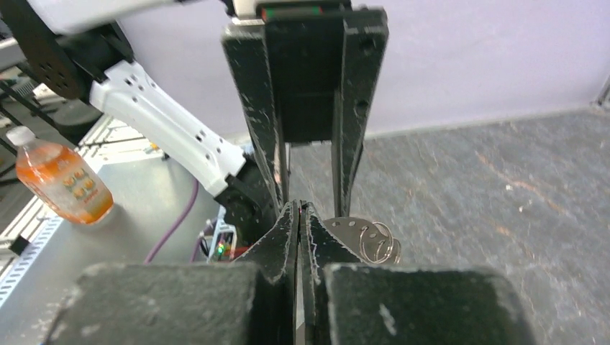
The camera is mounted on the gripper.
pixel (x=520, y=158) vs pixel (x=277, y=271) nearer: Pixel (x=277, y=271).
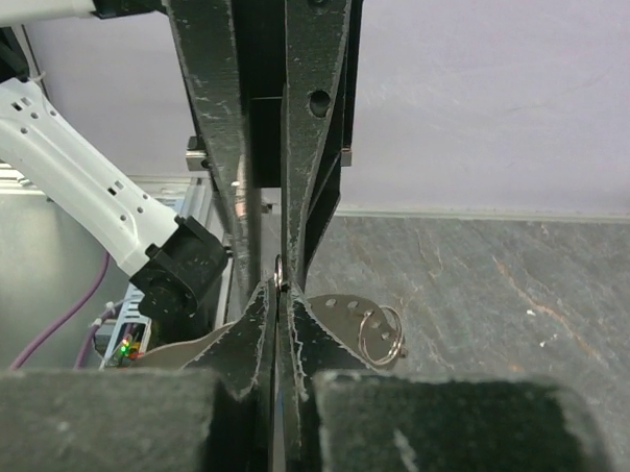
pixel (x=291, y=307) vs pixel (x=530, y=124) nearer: Pixel (x=291, y=307).
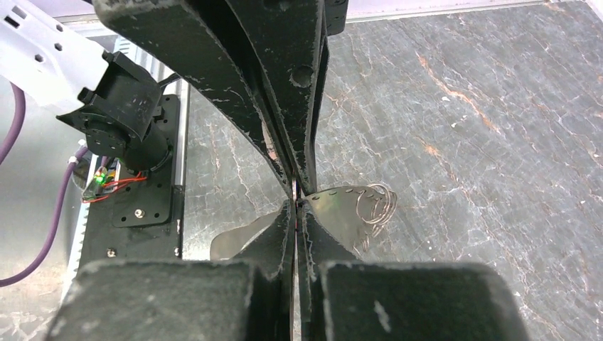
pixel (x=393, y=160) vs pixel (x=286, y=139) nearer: Pixel (x=286, y=139).
